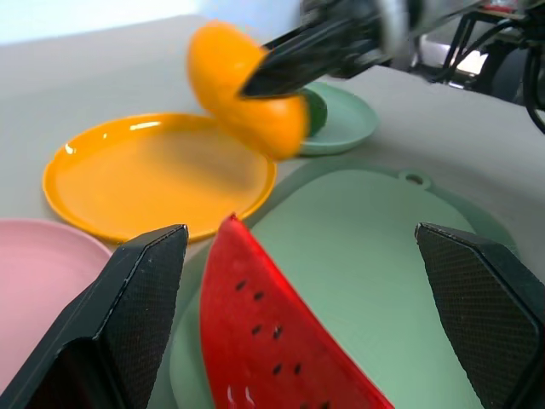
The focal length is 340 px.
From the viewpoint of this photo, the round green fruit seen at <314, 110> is 367 millimeters away.
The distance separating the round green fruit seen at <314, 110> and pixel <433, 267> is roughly 300 millimeters.
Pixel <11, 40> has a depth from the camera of 562 millimeters.
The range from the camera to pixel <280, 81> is 200 millimeters.
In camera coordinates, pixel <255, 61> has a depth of 208 millimeters.
